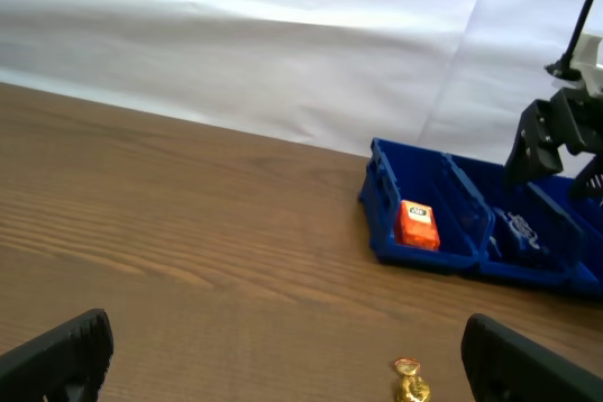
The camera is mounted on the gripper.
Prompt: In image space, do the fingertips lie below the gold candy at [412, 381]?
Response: No.

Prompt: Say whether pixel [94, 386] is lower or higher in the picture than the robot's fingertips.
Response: In the picture, pixel [94, 386] appears lower than the robot's fingertips.

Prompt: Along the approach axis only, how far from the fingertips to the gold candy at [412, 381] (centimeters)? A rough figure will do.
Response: 11 cm along the approach axis.

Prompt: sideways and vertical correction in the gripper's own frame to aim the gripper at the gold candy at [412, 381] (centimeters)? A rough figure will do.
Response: Move the gripper 9 cm right and 16 cm down.

